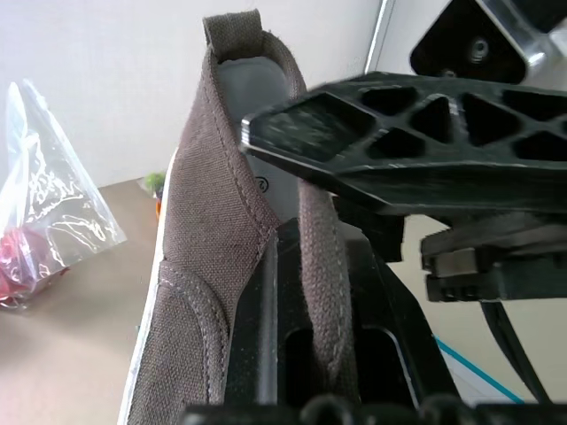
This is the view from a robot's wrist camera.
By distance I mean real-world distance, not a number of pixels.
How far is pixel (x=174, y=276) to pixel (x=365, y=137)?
Somewhere around 6.3 cm.

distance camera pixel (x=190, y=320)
That's 8.9 cm.

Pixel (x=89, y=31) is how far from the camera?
Estimated at 42.8 cm.

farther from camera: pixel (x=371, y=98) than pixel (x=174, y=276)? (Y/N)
N

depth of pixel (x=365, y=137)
It's about 6.4 cm away.

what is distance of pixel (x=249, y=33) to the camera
Maybe 11.6 cm.

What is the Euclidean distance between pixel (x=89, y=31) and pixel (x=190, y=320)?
47.6 cm or so.

